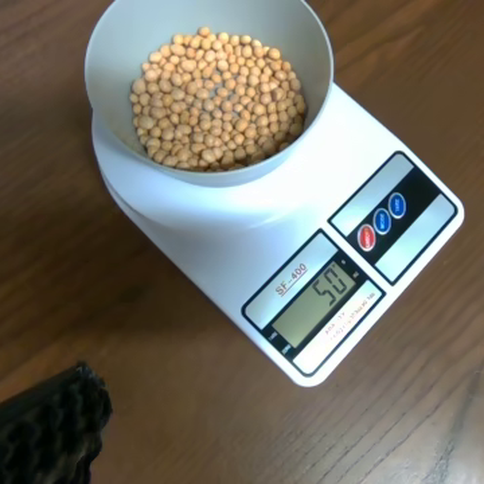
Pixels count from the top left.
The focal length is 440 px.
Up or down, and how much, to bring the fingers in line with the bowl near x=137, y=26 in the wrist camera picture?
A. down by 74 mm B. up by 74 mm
B. up by 74 mm
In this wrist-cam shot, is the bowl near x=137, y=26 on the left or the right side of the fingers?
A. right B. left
B. left
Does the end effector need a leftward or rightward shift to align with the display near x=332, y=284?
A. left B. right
B. right
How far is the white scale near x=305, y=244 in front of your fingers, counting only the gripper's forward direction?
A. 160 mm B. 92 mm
A. 160 mm
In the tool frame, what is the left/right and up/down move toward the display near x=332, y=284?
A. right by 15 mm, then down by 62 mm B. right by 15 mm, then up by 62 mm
A. right by 15 mm, then down by 62 mm
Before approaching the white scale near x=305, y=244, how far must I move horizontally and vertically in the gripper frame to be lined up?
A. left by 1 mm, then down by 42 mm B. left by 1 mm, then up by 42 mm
A. left by 1 mm, then down by 42 mm
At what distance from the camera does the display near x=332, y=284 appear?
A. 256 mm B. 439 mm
A. 256 mm
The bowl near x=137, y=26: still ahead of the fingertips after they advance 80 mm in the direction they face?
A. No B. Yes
B. Yes
